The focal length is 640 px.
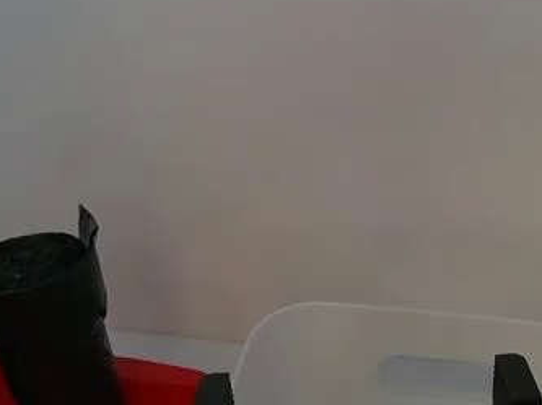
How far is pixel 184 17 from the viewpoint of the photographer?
32.1 centimetres

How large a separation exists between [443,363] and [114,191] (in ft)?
0.708

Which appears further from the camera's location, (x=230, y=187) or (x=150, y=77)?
(x=230, y=187)

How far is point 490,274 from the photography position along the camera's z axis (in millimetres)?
379

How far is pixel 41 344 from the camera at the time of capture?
280 millimetres

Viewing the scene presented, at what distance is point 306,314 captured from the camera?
0.317 m

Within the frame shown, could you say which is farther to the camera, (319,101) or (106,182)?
(106,182)

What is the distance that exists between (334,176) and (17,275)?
169 millimetres

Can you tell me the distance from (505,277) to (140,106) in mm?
235

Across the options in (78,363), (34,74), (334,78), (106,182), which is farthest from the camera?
(106,182)

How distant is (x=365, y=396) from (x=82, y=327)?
14.9 cm

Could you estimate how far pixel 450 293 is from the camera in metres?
0.395

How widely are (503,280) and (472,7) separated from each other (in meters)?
0.174

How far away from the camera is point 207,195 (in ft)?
1.270

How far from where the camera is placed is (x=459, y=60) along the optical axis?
0.303m

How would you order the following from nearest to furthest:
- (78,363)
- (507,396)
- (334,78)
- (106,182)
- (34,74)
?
(507,396)
(78,363)
(334,78)
(34,74)
(106,182)

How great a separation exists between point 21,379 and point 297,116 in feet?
0.588

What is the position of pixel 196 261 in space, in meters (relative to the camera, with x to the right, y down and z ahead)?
(-0.047, 0.037, 0.420)

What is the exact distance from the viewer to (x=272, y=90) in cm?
33.6

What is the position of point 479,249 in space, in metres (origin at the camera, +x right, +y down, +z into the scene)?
(0.124, 0.028, 0.370)

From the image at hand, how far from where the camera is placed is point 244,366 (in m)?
0.288

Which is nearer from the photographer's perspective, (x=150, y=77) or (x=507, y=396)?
(x=507, y=396)

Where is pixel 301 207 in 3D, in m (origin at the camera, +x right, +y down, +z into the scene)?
(0.019, 0.003, 0.378)
